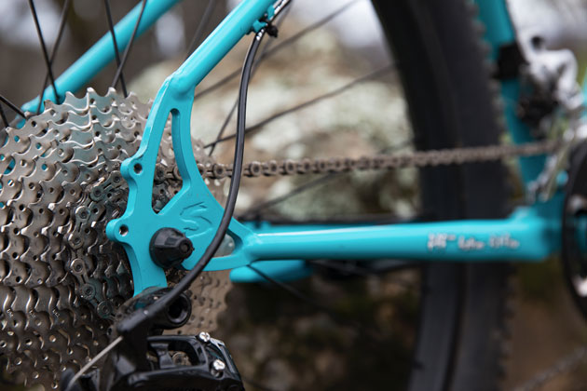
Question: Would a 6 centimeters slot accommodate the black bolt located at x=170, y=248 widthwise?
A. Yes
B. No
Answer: A.

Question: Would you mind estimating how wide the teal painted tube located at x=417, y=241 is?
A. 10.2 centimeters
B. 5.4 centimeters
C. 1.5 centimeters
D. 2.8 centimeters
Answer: D.

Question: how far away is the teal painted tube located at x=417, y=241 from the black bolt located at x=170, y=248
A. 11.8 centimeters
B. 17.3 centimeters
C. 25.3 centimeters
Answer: C.

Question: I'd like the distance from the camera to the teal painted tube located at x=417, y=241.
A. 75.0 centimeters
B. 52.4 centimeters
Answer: A.

